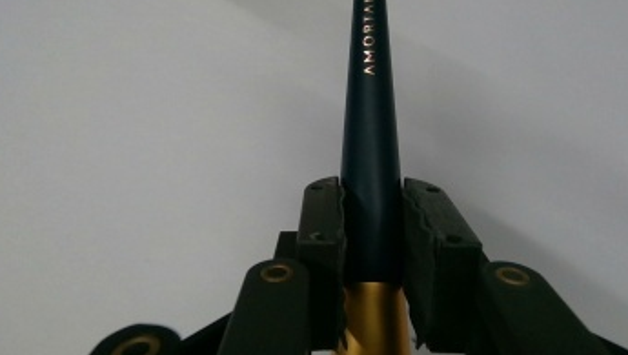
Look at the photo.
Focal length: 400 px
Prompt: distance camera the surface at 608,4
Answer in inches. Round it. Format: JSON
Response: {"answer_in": 7}

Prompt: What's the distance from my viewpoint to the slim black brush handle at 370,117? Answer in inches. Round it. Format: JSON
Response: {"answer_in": 4}

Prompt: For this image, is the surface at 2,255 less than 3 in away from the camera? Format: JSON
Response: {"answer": false}

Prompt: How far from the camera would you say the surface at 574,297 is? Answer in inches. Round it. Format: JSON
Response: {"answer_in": 5}

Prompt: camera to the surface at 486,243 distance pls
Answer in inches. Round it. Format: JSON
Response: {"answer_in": 6}

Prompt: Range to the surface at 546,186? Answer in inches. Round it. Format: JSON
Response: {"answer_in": 6}

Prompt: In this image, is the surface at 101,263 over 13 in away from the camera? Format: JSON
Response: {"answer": false}

